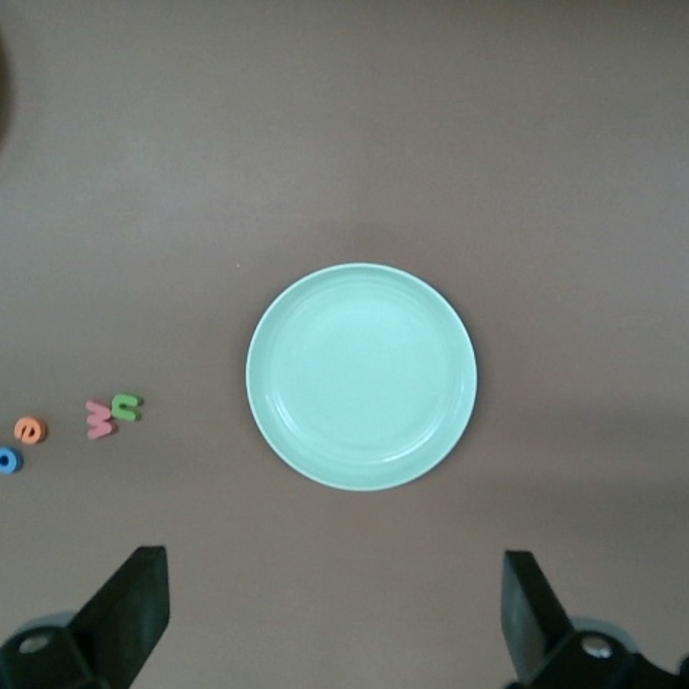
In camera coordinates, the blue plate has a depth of five hundred eight millimetres.
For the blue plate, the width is one hundred ninety-eight millimetres.
